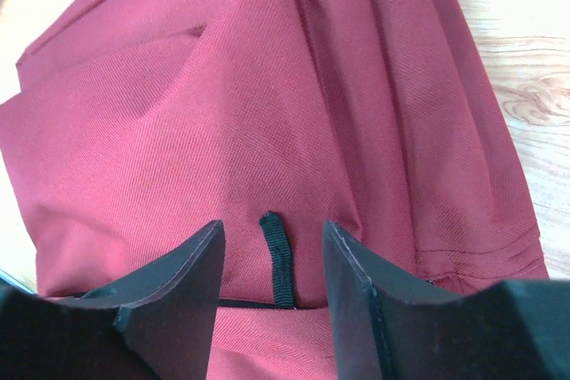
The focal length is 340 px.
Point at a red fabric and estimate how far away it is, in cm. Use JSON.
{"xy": [205, 110], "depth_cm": 14.9}
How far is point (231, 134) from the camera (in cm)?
14.9
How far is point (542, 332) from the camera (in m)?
0.03
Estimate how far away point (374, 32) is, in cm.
14.8
